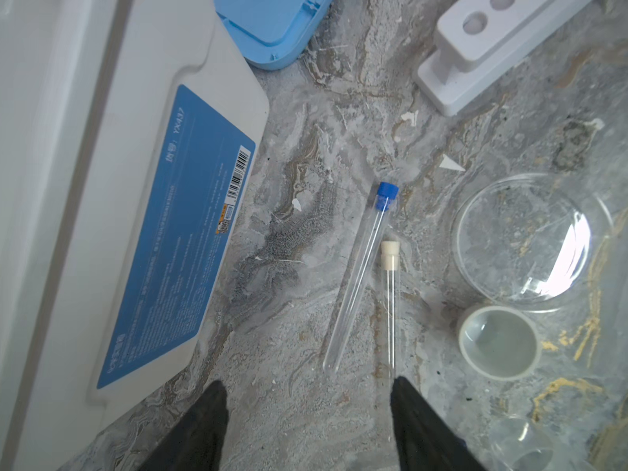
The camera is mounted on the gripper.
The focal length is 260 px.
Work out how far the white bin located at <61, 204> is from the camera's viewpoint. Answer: About 9.9 centimetres from the camera.
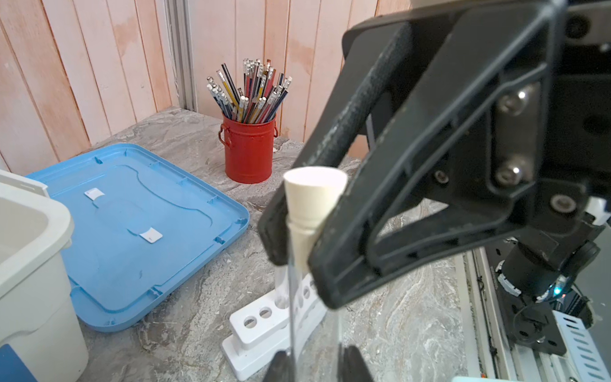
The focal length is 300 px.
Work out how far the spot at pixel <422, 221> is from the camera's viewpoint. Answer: About 9.2 centimetres from the camera.
